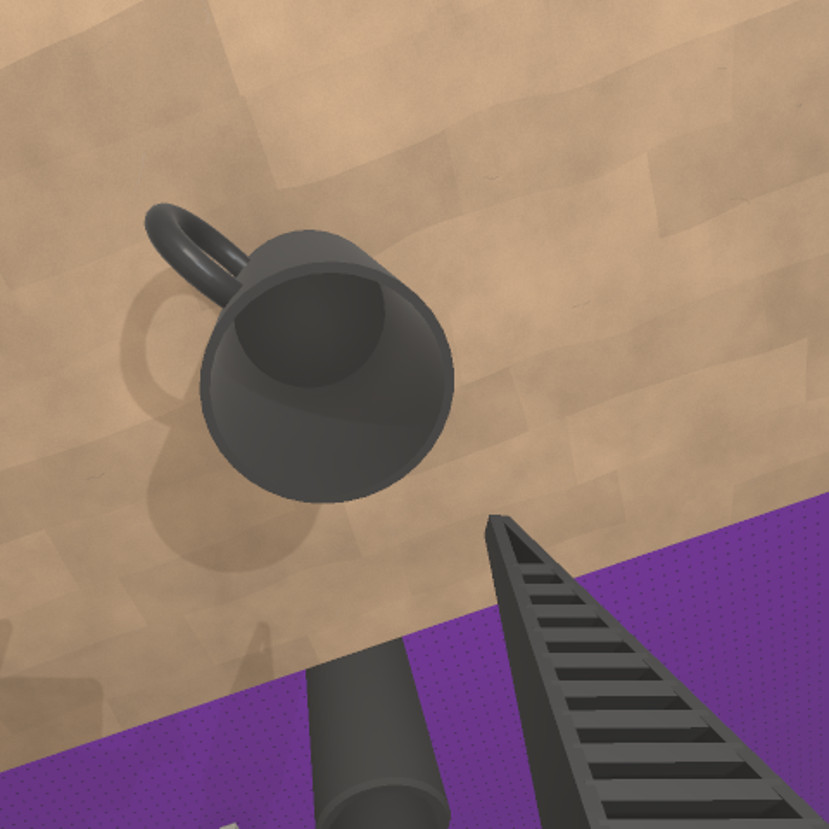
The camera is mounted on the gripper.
The gripper's remaining advance to be level with the mug is 149 mm.
The approach-axis offset between the TCP and the spot at (674,292) is 178 mm.
